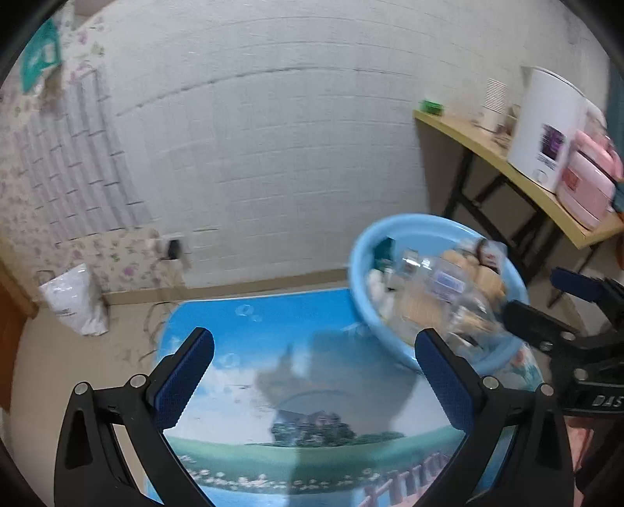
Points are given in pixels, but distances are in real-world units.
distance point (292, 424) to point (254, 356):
0.103 m
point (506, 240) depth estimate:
0.498 m
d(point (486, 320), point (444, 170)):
0.705 m
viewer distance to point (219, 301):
0.352 m
